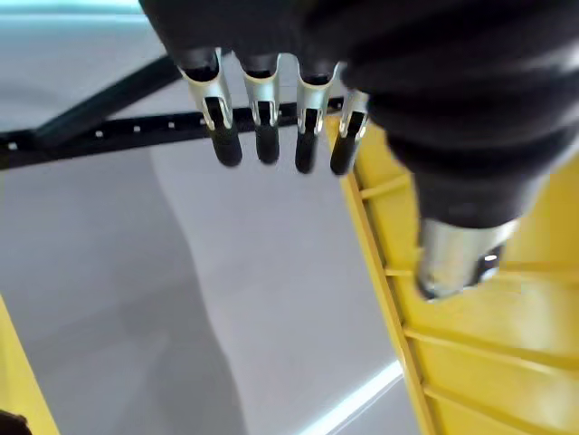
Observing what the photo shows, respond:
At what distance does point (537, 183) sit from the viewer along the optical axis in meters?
0.063

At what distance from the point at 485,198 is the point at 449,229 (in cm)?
1.8

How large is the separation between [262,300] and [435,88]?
833 millimetres

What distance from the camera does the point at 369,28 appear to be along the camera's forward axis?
5.4 centimetres

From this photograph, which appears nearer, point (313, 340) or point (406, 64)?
point (406, 64)

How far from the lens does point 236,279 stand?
814 mm

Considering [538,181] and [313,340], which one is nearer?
[538,181]

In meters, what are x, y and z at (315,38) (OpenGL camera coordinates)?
(0.004, 0.042, -0.061)

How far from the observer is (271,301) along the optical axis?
2.814 ft

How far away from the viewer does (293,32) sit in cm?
6.4

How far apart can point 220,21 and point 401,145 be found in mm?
52

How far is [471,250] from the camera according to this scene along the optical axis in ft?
0.285

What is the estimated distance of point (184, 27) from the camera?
6.8 cm

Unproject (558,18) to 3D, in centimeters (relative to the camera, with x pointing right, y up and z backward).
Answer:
(4.2, 3.5, -4.4)

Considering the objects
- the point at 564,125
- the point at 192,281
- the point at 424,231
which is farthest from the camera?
the point at 192,281

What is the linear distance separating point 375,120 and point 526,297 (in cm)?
25.9

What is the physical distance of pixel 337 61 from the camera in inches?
2.52

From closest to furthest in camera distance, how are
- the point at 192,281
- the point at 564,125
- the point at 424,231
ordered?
the point at 564,125 < the point at 424,231 < the point at 192,281

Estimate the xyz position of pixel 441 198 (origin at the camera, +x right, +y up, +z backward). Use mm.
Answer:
(37, 9, -73)

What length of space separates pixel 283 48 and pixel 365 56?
2.2 cm

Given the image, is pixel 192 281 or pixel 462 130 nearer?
pixel 462 130

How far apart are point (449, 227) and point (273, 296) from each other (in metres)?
0.811

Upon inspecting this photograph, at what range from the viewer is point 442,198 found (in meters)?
0.073
